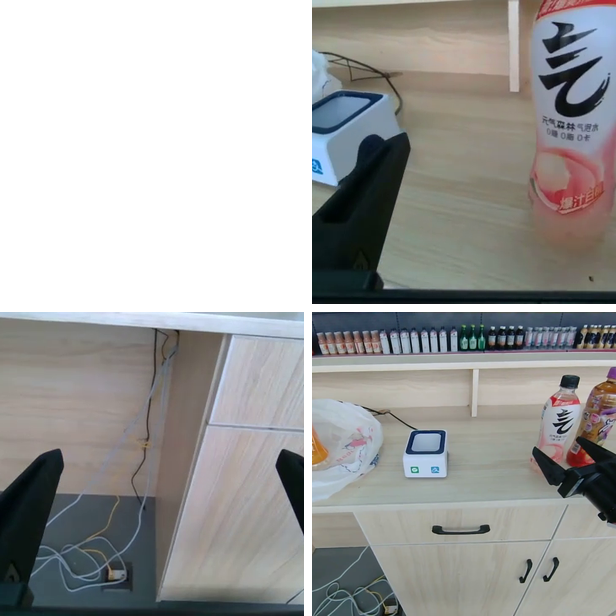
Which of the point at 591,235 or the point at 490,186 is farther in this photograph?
the point at 490,186

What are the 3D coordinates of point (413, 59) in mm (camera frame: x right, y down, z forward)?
(-124, -232, 708)

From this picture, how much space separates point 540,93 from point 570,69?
23mm

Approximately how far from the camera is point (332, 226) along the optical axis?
78mm

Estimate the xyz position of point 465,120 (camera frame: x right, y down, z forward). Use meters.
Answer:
(0.004, -0.049, 0.436)

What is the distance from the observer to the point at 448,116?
0.456m

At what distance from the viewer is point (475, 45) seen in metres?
0.615

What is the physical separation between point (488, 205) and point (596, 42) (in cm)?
17.8

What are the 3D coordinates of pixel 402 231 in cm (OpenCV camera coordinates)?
(-5.4, 7.1, 25.0)

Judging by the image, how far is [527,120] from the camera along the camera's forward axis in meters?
0.410

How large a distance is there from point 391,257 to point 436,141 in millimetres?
188

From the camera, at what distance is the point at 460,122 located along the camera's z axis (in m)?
0.432

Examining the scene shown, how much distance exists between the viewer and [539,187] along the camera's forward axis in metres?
0.188

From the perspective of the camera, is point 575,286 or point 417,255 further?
point 417,255

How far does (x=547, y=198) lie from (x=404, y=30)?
2.033ft

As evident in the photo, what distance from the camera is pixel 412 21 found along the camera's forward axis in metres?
0.657

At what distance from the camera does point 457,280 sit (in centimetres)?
20.1

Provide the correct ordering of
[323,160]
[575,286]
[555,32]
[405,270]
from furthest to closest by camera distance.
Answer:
[323,160] > [405,270] > [575,286] > [555,32]

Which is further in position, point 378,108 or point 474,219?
point 378,108

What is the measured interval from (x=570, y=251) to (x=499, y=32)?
49.5cm

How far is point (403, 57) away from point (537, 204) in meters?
0.625

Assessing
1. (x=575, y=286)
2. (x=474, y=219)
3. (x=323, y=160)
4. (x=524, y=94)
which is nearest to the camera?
(x=575, y=286)

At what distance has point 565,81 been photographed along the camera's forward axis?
0.136 m
